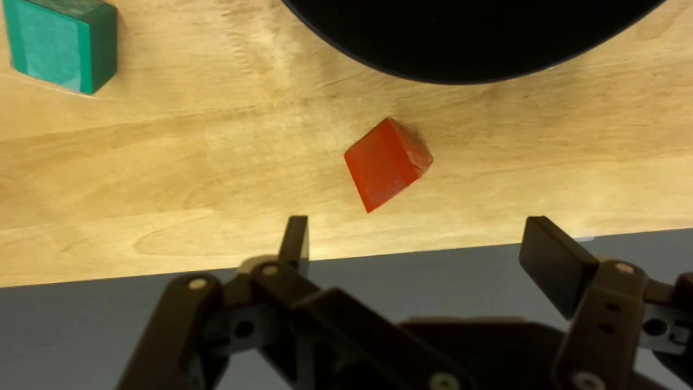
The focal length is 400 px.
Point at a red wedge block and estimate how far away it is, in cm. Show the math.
Location: (381, 164)
Opposite edges: (355, 183), (417, 137)
Size in the image = sqrt((417 - 355)^2 + (183 - 137)^2) = 77 px
Real size ≈ 4.9 cm
Depth = focal length * real size / size in the image = 400 * 4.9 / 77 = 25.5 cm
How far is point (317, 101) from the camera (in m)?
0.238
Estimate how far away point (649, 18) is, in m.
0.202
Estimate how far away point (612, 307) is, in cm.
9.1
